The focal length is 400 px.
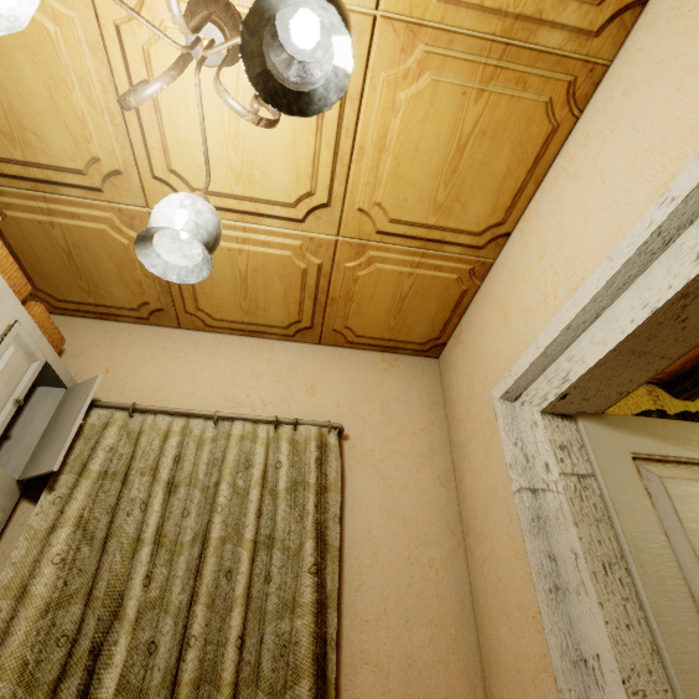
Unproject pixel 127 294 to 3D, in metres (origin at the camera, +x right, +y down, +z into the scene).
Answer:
(-1.20, -0.30, 2.15)

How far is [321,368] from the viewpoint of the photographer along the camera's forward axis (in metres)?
2.37

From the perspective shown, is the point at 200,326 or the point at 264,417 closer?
the point at 264,417

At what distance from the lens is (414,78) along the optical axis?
127cm

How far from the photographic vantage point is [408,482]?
6.74 feet

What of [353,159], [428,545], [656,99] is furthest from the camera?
[428,545]

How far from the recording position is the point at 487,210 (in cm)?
167

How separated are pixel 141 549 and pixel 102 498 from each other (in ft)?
1.00

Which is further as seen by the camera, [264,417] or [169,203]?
[264,417]

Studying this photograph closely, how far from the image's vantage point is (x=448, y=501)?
2032 mm

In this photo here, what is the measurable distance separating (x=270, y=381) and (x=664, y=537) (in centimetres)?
179

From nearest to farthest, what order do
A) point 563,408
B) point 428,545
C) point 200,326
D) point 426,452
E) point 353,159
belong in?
point 563,408 < point 353,159 < point 428,545 < point 426,452 < point 200,326

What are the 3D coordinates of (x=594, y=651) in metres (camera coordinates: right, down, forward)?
(0.65, 0.80, 1.09)

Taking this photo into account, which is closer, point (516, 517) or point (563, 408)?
point (563, 408)

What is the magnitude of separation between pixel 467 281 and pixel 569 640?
145 centimetres

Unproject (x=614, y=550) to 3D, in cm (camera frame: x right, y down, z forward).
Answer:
(77, 58, 118)

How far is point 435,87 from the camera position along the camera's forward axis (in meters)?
1.29

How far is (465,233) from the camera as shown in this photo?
69.6 inches

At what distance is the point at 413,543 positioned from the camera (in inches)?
74.4

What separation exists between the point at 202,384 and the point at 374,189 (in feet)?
4.51

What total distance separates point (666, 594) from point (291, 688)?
1.21 meters

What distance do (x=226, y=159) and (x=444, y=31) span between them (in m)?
0.88

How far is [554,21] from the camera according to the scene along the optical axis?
1.14 meters
